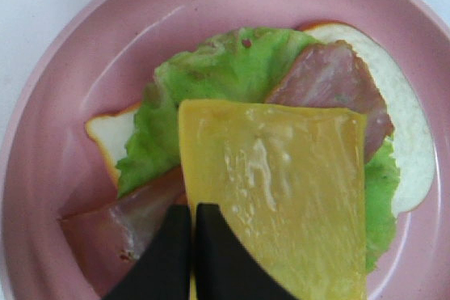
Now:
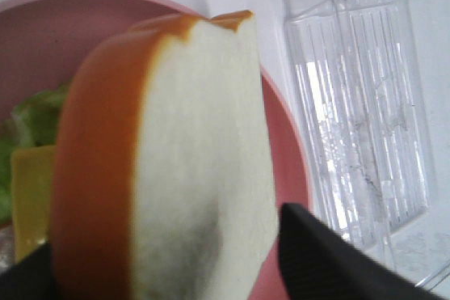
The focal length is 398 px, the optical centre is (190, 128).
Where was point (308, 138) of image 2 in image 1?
out of view
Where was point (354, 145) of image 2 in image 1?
out of view
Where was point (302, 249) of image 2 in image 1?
on the gripper
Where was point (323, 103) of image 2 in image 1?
out of view
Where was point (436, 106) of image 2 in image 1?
out of view
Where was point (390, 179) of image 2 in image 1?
out of view
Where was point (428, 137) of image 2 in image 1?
out of view
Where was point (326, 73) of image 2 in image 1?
out of view
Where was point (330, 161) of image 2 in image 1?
out of view
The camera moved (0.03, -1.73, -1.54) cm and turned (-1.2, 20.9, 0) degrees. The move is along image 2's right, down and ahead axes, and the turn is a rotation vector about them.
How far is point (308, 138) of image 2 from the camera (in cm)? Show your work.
Match in image 1: out of view, so can't triangulate
Depth: about 27.0 cm
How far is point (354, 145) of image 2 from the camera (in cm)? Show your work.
Match in image 1: out of view, so can't triangulate
Depth: about 29.1 cm
